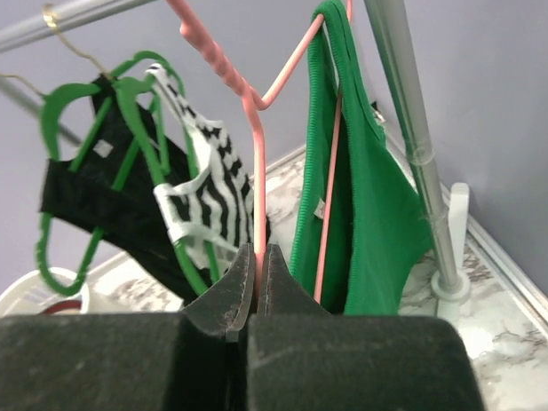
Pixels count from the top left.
Which one is more in the foreground, the surface at <146, 396> or the surface at <48, 41>? Answer in a sentence.
The closer one is the surface at <146, 396>.
How much distance separates the camera from the surface at <26, 181>? Answer in millimeters. Tell me briefly.
Close to 704 mm.
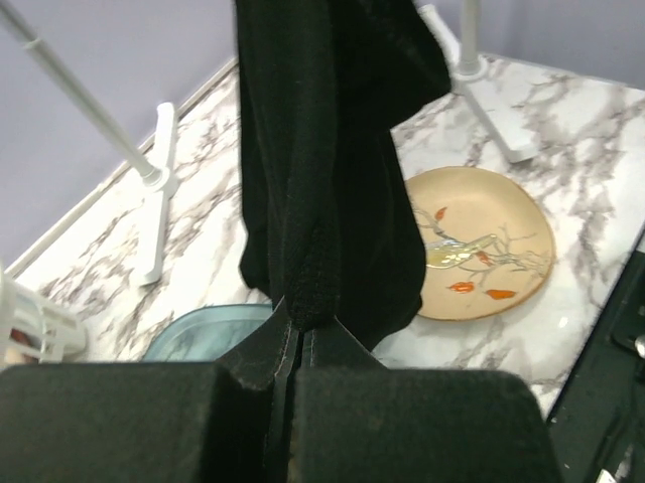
Which one is more in the foreground, the surface at <298, 324> or the surface at <557, 427>? Answer in a sentence.
The closer one is the surface at <298, 324>.
How much distance separates the camera from the surface at <35, 268>? Answer in millimeters. Tell me briefly.
Close to 622 mm.
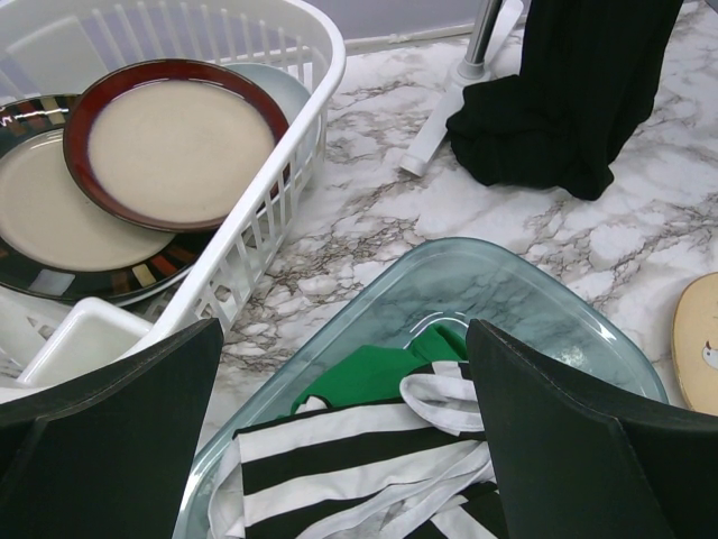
Which one is more in the foreground, the surface at <517, 354> or the surface at <238, 207>? Answer in a sentence.
The closer one is the surface at <517, 354>.
How much distance separates the camera from the surface at <132, 394>? Answer in millimeters. Tell me briefly.
Close to 93 mm.
